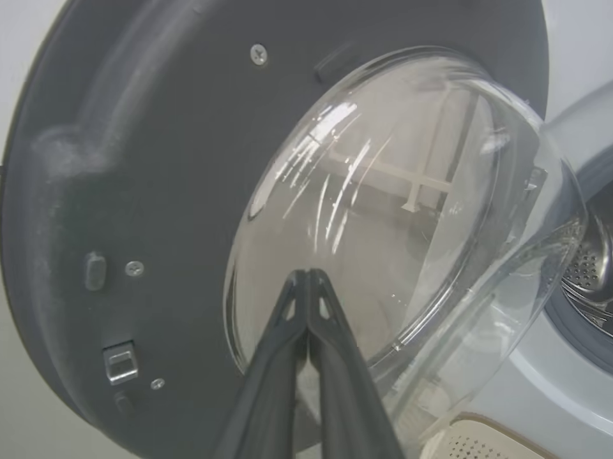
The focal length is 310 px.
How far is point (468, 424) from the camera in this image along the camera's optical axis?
1.557ft

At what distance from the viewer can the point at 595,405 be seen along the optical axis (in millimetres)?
386

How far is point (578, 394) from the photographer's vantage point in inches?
15.62

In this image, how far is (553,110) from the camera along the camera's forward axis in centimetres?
31.5

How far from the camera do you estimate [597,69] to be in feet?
0.93

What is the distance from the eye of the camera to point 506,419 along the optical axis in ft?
1.53

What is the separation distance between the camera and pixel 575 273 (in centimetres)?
39.4

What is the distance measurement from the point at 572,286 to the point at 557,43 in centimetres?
29.2

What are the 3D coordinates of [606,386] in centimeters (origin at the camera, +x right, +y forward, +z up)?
(38.1, 37.9, -20.0)

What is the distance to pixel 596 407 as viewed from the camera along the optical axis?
38.6 centimetres

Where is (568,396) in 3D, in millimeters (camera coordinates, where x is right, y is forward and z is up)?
(348, 402, -223)

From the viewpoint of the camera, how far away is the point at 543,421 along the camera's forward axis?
0.43m

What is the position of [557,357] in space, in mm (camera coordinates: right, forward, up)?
(333, 405, -170)
